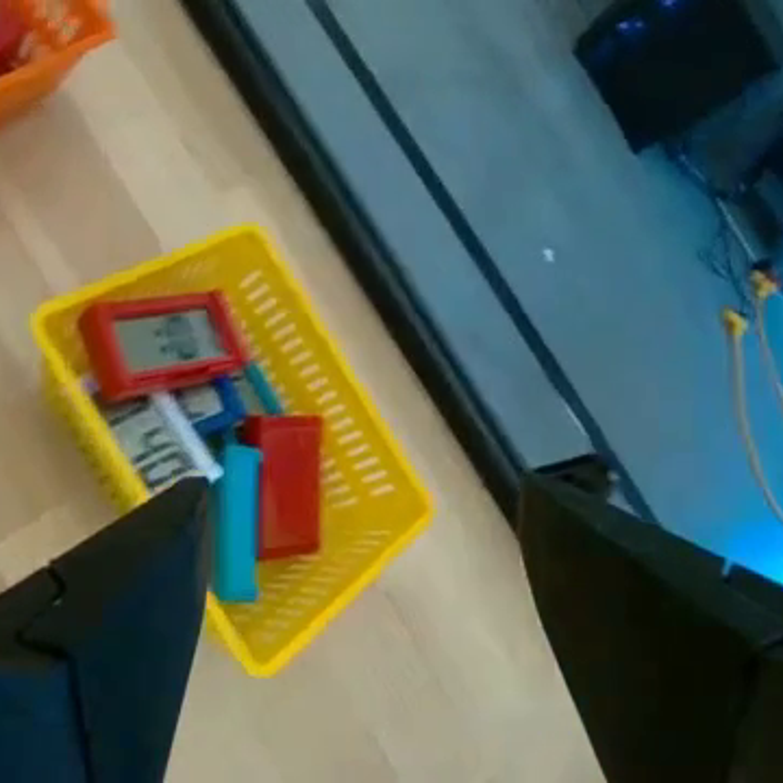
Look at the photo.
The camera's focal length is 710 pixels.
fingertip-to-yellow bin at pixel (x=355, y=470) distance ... 218 mm
